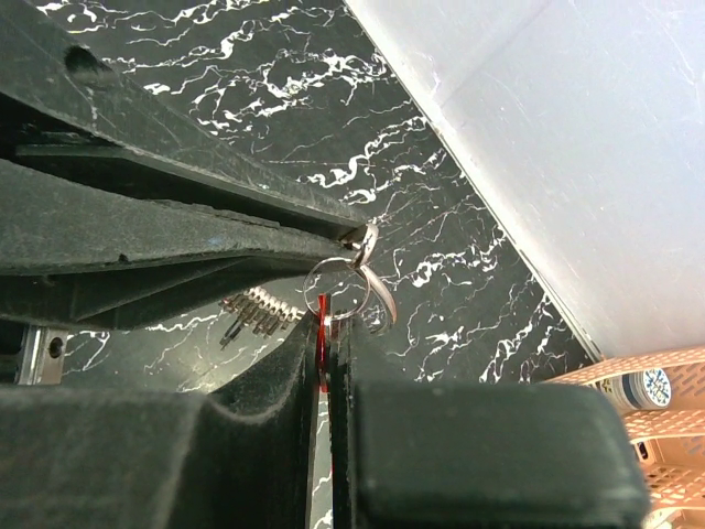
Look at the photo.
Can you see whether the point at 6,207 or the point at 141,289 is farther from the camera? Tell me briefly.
the point at 141,289

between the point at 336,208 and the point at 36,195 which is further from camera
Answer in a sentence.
It's the point at 336,208.

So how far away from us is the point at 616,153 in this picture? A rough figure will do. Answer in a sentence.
The point at 616,153 sits about 0.54 m away.

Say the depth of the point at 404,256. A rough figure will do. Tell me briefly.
Estimated at 0.57 m.

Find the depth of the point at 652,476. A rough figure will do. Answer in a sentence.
The depth is 0.61 m.

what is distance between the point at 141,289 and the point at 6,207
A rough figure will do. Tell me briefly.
Estimated: 0.05 m.

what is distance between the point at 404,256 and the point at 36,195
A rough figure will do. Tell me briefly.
Straight line: 0.52 m.

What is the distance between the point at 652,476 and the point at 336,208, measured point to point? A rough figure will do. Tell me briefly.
~0.72 m

